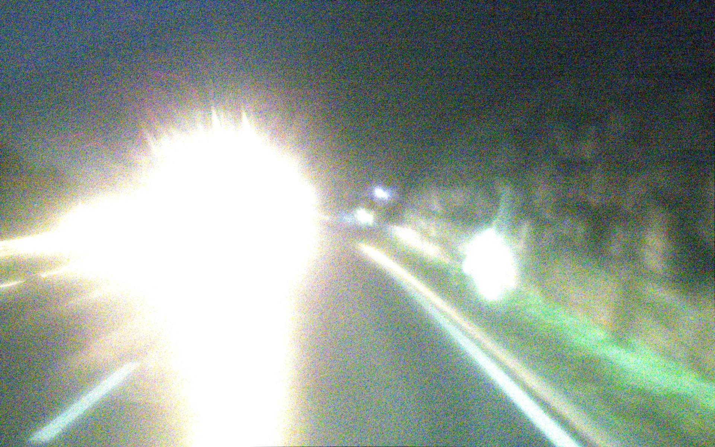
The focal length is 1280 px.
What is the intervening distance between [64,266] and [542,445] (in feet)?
73.5

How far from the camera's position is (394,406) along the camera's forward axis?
9713mm

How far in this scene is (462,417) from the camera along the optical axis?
30.7ft

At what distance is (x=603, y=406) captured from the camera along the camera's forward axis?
9078mm

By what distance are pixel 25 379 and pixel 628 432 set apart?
18.7 ft

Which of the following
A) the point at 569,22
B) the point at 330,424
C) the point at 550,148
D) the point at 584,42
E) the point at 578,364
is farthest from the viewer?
the point at 569,22

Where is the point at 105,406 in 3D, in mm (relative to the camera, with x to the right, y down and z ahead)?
(-1930, 1443, 9865)

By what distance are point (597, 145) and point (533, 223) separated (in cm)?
280

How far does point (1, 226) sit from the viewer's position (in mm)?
27655

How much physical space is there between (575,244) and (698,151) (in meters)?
4.53

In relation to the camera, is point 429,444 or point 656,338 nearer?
point 429,444

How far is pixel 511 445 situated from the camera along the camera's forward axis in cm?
835

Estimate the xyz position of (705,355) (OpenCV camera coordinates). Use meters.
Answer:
(2.54, 0.98, 9.25)

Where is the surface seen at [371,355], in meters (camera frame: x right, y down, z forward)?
(0.17, 1.37, 12.95)

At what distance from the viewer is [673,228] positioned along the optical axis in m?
10.7

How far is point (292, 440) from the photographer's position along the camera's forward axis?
329 inches

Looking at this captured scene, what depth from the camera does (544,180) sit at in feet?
60.9

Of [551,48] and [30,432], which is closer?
[30,432]

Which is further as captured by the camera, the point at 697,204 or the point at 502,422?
the point at 697,204

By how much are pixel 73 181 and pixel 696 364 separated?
27.9m

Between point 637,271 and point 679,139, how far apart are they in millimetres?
1412

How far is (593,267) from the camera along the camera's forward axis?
14.0m

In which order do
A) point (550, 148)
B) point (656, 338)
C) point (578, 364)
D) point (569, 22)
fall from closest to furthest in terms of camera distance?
point (656, 338) < point (578, 364) < point (550, 148) < point (569, 22)
